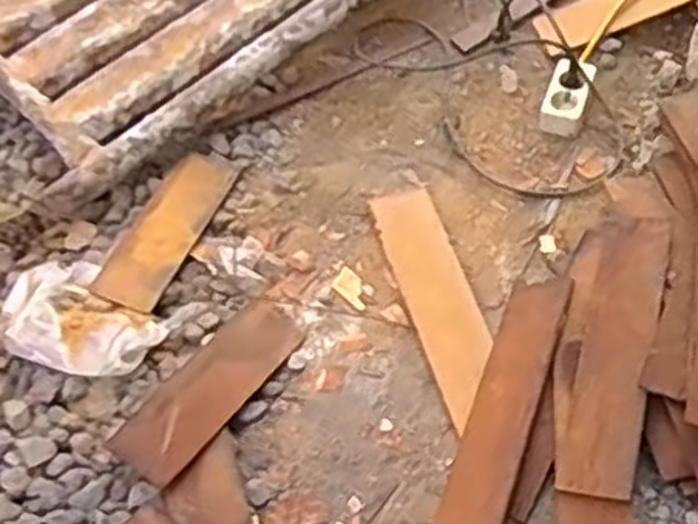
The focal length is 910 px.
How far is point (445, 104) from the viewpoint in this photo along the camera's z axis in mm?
1294

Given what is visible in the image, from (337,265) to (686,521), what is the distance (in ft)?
1.684

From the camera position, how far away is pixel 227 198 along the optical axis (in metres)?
1.200

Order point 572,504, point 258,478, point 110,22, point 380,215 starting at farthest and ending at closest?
point 110,22 > point 380,215 > point 258,478 > point 572,504

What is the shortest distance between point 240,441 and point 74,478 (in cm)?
17.3

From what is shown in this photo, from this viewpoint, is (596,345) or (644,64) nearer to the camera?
(596,345)

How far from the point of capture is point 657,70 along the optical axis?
1287 mm

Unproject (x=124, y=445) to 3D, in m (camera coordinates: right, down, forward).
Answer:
(-0.230, 0.193, 0.982)

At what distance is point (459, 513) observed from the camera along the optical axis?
3.011 feet

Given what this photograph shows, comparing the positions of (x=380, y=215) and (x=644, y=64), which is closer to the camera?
(x=380, y=215)

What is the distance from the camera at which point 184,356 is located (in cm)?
109.0

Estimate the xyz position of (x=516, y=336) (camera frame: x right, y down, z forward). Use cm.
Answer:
(19.1, 8.4, 102.0)

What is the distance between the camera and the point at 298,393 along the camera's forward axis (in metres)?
1.049

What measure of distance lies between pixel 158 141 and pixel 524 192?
0.471 metres

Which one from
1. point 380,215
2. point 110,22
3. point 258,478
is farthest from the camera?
point 110,22

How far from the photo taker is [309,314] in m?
1.103

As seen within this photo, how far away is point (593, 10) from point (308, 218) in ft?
1.765

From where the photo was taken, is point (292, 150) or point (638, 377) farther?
point (292, 150)

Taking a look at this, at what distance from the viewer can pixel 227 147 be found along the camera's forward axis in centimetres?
125.5

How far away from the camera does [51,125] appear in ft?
3.999

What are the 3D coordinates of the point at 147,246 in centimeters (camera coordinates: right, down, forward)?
(-23.9, -1.7, 115.0)

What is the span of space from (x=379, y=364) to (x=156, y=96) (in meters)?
0.469

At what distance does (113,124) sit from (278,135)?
0.208 meters
